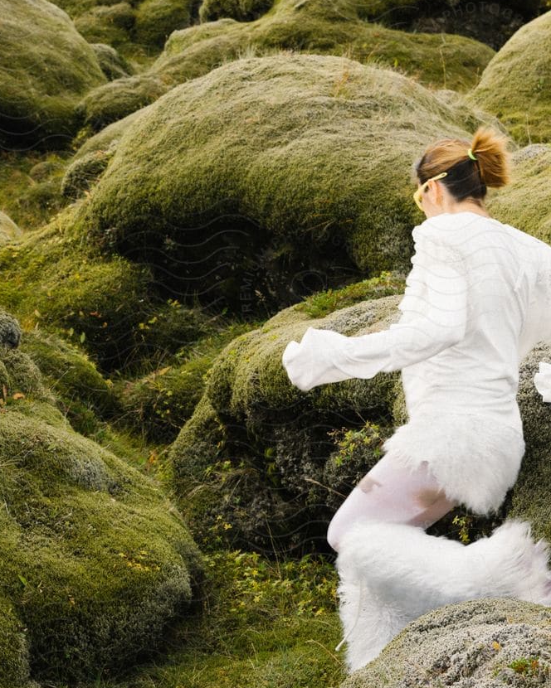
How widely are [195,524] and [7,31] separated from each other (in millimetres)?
16680

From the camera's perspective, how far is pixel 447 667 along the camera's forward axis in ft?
25.4

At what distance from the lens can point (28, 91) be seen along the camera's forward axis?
25.9 m

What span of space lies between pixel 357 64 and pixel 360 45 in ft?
21.3

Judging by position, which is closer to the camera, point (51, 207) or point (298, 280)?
point (298, 280)

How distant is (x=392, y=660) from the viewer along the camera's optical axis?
8.29m

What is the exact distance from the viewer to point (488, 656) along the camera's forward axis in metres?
7.61

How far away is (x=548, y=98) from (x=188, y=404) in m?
9.79

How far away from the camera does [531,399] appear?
418 inches

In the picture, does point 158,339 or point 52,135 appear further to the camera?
point 52,135

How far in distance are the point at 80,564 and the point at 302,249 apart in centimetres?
714

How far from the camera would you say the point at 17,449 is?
11402mm

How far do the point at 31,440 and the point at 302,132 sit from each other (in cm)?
736

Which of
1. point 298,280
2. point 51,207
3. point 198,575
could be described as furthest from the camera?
point 51,207

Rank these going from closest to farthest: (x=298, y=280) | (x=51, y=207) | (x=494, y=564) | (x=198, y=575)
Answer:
(x=494, y=564) → (x=198, y=575) → (x=298, y=280) → (x=51, y=207)

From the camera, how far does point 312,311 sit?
48.7 feet

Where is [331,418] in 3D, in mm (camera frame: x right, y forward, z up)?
(558, 13087, -748)

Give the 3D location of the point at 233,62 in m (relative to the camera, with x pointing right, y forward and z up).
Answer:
(-0.65, 20.09, 4.30)

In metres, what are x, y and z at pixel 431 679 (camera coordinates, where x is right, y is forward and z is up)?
(0.93, 7.76, -2.00)

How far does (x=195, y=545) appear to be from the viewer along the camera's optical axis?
12.4 meters

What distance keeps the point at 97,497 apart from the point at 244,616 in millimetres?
1691

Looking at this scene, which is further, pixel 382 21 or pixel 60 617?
pixel 382 21

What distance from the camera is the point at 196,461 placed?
1423cm
